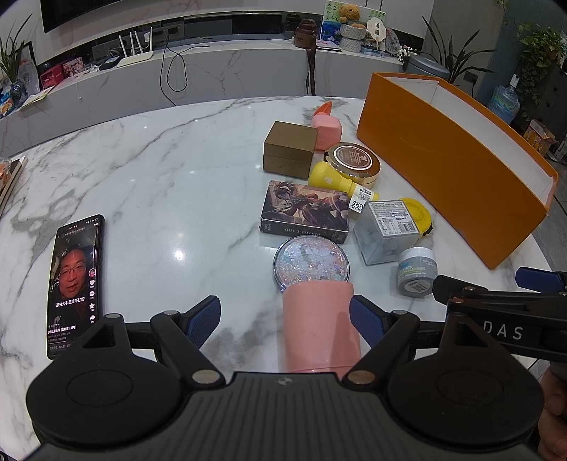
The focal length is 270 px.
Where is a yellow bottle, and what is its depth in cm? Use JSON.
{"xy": [323, 176], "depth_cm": 28.6}
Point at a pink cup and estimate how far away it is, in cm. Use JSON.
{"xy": [321, 338], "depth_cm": 16.1}
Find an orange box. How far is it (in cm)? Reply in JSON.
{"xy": [487, 181], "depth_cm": 23.4}
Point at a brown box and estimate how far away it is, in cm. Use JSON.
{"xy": [288, 144], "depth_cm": 29.8}
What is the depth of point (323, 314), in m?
0.170
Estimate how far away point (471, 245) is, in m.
0.285
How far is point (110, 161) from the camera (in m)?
0.336
